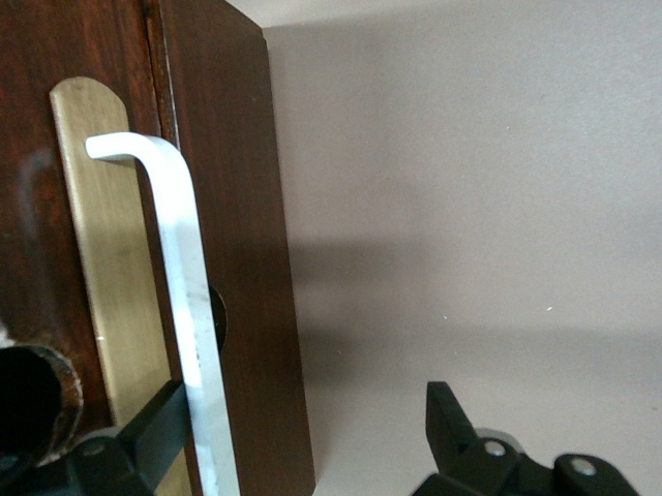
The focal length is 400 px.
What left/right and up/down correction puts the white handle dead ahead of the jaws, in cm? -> Left 4.5 cm, then up 9.3 cm.
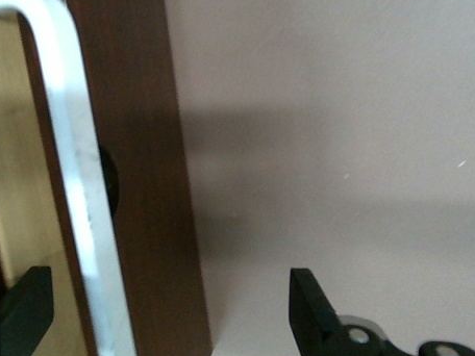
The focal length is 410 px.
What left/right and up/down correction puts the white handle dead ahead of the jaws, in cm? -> Left 3.5 cm, then up 10.3 cm.
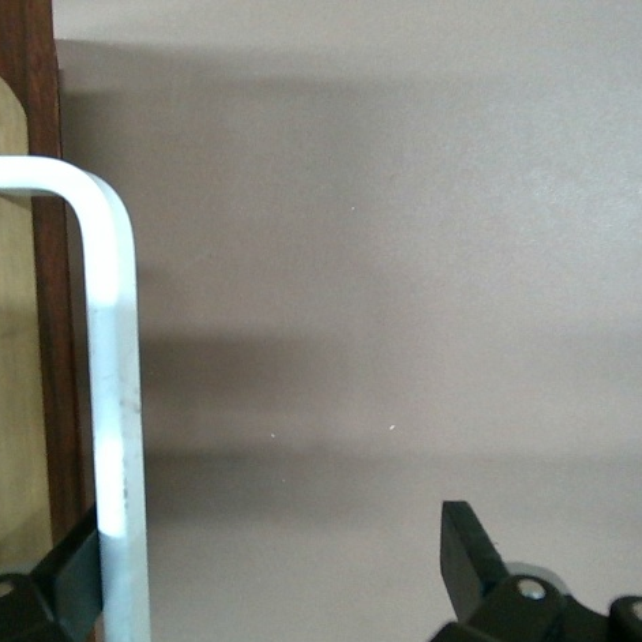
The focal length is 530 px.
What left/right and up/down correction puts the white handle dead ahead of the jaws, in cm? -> Left 3.8 cm, then up 8.8 cm.
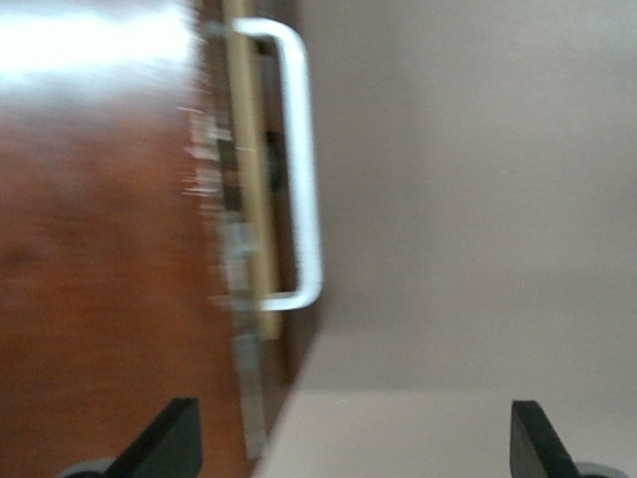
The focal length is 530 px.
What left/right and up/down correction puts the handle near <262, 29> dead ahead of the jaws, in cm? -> Left 5.8 cm, then up 15.9 cm.
